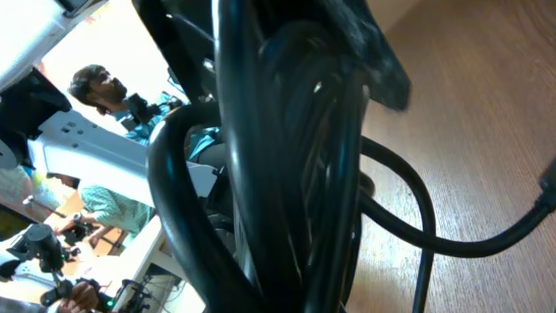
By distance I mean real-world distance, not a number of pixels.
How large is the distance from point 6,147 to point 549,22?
23.31 inches

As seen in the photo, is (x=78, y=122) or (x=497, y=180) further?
(x=78, y=122)

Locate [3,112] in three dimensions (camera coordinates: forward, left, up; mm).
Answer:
(339, 279, 45)

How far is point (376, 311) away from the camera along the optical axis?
1.031 feet

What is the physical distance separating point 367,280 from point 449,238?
0.099 metres

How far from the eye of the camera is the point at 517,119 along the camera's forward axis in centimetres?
31.3

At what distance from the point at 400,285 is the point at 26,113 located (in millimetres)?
420

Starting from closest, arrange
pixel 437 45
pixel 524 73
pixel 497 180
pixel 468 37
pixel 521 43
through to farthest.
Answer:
pixel 497 180 → pixel 524 73 → pixel 521 43 → pixel 468 37 → pixel 437 45

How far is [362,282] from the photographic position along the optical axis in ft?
1.156

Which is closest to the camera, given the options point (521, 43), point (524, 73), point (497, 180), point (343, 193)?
point (343, 193)

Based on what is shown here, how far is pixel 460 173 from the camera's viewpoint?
33.1 cm

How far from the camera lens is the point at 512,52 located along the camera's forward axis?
1.232ft

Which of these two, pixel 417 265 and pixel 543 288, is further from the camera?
pixel 417 265

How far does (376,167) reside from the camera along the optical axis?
18.09 inches

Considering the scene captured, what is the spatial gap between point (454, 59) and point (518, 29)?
0.277 feet

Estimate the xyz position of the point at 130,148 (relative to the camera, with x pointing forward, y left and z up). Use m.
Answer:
(0.379, 0.167, 0.009)

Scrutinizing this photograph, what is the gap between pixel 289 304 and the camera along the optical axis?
6.4 centimetres

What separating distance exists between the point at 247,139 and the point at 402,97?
0.082 m

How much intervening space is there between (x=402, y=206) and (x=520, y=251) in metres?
0.138

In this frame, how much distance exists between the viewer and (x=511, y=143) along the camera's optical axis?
11.88 inches

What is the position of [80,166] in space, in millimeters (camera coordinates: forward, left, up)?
(359, 213, -10)

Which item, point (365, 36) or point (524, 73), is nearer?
point (365, 36)

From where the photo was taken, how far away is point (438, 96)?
44.3cm
